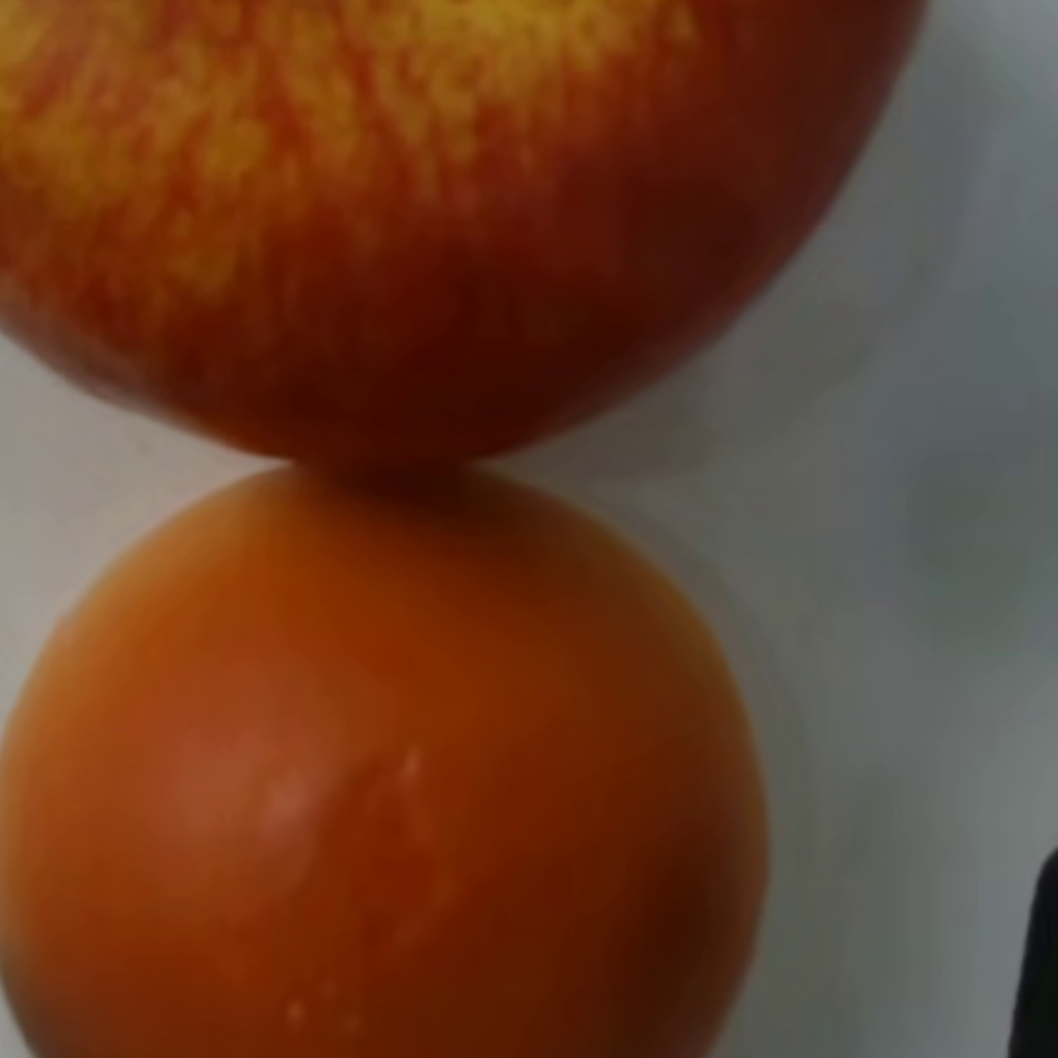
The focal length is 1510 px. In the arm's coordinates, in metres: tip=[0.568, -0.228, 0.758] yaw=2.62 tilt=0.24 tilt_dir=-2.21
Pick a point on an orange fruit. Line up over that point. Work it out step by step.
Orange fruit: pixel (382, 808)
Spot straight below the gripper: (439, 904)
Gap right in the image: about -0.005 m
Gap up in the image: about 0.013 m
Image right, in the arm's axes = (cos(yaw), sin(yaw)) = (cos(2.62), sin(2.62)) = (-0.867, 0.498)
Image up, in the arm's axes = (-sin(yaw), cos(yaw)) = (-0.498, -0.867)
Move = gap right * image right + gap up * image up = -0.005 * (-0.867, 0.498) + 0.013 * (-0.498, -0.867) = (-0.002, -0.014) m
Goal = tip + move = (0.568, -0.228) + (-0.002, -0.014) = (0.566, -0.242) m
Length of the move = sqrt((-0.002)^2 + (-0.014)^2) = 0.014 m
Already lined up (within 0.02 m)? 0.014 < 0.02, so yes
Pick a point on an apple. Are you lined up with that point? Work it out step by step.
Apple: pixel (347, 156)
Spot straight below the gripper: (439, 904)
Gap right in the image: about -0.007 m
Gap up in the image: about 0.055 m
Image right, in the arm's axes = (cos(yaw), sin(yaw)) = (cos(2.62), sin(2.62)) = (-0.867, 0.498)
Image up, in the arm's axes = (-sin(yaw), cos(yaw)) = (-0.498, -0.867)
Move = gap right * image right + gap up * image up = -0.007 * (-0.867, 0.498) + 0.055 * (-0.498, -0.867) = (-0.021, -0.051) m
Goal = tip + move = (0.568, -0.228) + (-0.021, -0.051) = (0.547, -0.279) m
Length of the move = sqrt((-0.021)^2 + (-0.051)^2) = 0.055 m
Lined up (within 0.02 m)? 0.055 >= 0.02, so no
